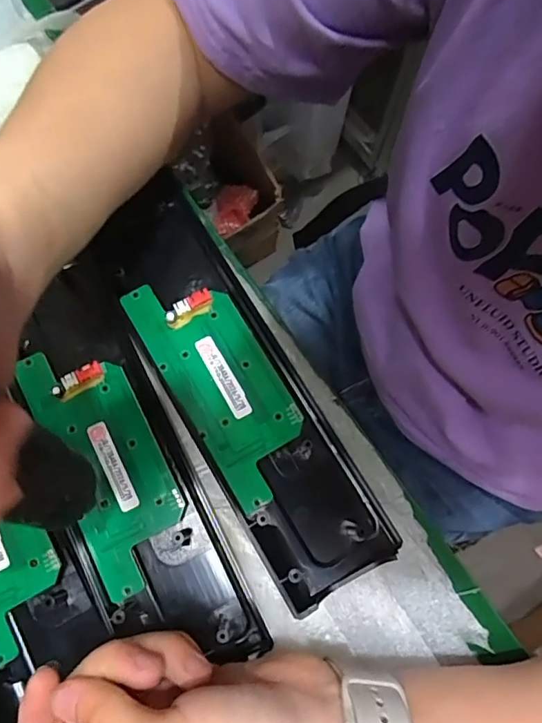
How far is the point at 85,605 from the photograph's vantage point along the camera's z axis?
250 mm

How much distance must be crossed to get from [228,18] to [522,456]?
0.345m

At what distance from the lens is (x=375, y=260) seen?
432 mm

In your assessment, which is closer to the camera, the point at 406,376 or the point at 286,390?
the point at 286,390

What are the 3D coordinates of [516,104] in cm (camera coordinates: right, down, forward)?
(10.3, -10.7, 22.6)

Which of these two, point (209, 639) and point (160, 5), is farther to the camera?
point (160, 5)

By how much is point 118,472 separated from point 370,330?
0.810 feet

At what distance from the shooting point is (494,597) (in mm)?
982

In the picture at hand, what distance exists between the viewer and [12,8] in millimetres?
352

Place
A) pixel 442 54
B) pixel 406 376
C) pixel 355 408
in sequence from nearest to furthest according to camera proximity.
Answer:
pixel 442 54 → pixel 406 376 → pixel 355 408

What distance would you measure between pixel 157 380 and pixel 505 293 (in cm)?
19.7

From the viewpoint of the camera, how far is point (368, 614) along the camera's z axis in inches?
9.93

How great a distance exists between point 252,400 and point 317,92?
19.6 cm

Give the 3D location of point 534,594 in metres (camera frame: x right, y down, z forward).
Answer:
(0.513, 0.458, 0.988)

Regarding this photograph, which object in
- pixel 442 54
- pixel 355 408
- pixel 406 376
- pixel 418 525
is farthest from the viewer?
pixel 355 408

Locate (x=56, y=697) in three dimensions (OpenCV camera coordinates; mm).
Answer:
(-82, 129, 181)

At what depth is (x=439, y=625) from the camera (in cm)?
26.0

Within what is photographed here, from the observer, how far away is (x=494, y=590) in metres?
0.985

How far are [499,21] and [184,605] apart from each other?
0.298 metres

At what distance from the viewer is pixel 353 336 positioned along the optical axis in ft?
1.488

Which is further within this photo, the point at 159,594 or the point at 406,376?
the point at 406,376

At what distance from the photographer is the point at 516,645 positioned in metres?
0.260

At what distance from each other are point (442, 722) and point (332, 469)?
4.74 inches
